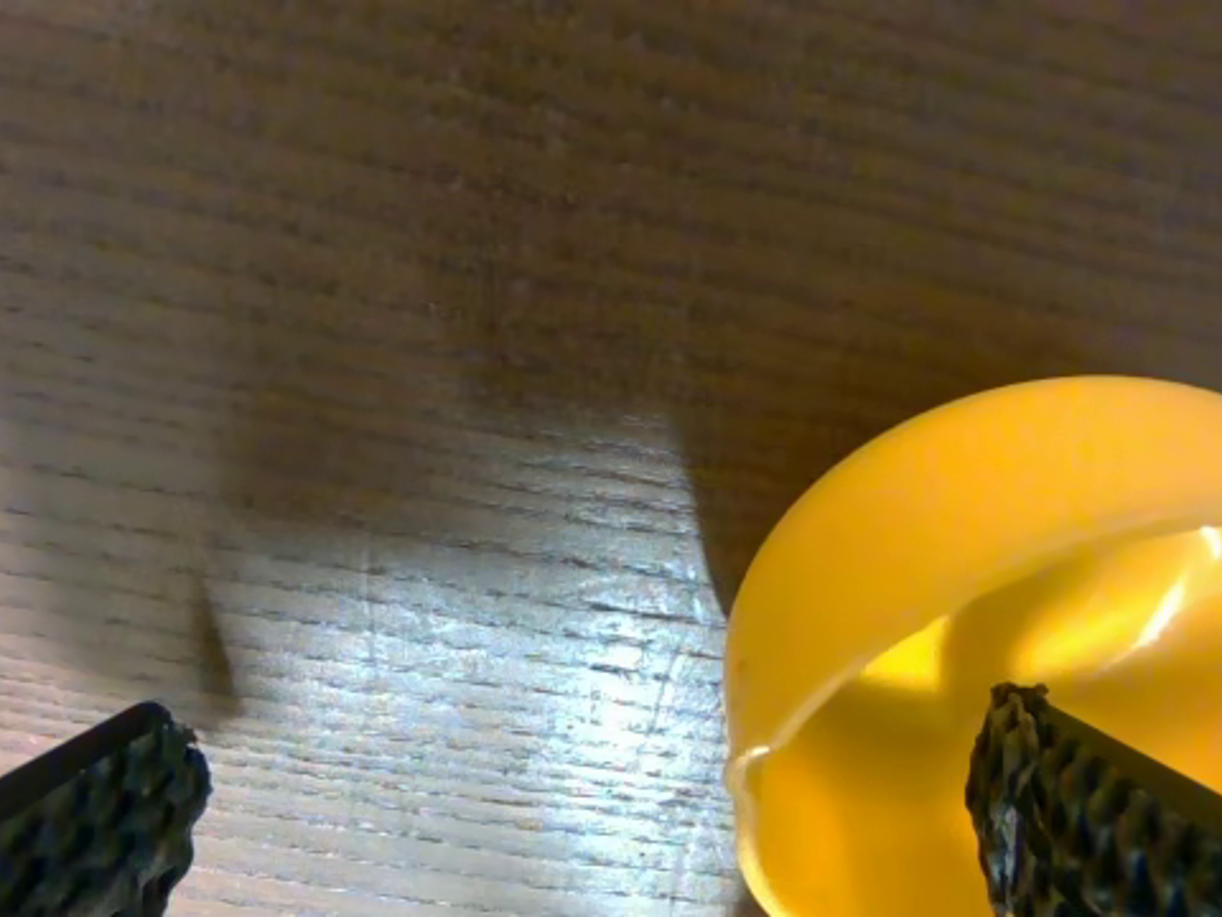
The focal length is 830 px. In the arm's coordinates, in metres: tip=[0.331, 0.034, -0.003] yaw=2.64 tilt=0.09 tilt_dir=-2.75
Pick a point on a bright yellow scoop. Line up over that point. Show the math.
Bright yellow scoop: at (1095, 536)
Where the gripper would land: (579, 708)
Error right in the picture: about 0.032 m
Error up in the picture: about 0.042 m
Picture right, in the arm's axes = (cos(yaw), sin(yaw)) = (cos(2.64), sin(2.64)) = (-0.877, 0.481)
Picture up, in the arm's axes = (-sin(yaw), cos(yaw)) = (-0.481, -0.877)
Move = error right * picture right + error up * picture up = 0.032 * (-0.877, 0.481) + 0.042 * (-0.481, -0.877) = (-0.048, -0.021) m
New position = tip + move = (0.331, 0.034) + (-0.048, -0.021) = (0.283, 0.013) m
Length of the move = sqrt((-0.048)^2 + (-0.021)^2) = 0.052 m
Already lined up (within 0.02 m)? 0.052 >= 0.02, so no
